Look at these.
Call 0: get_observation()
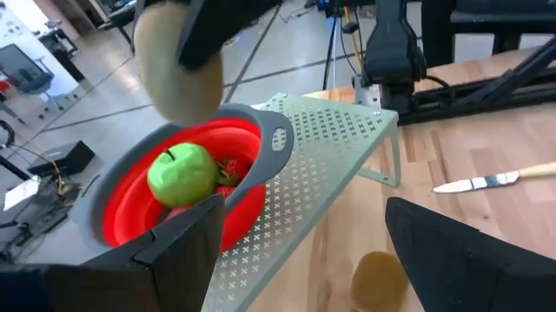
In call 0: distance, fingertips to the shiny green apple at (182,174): 0.209 m.
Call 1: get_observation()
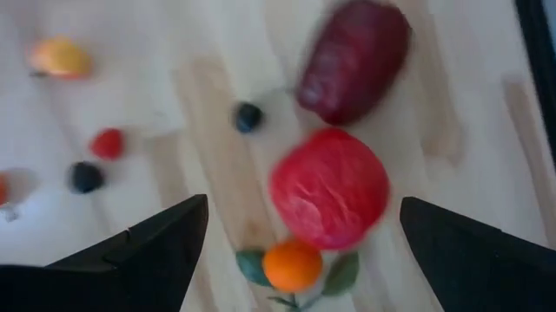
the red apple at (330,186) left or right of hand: Right.
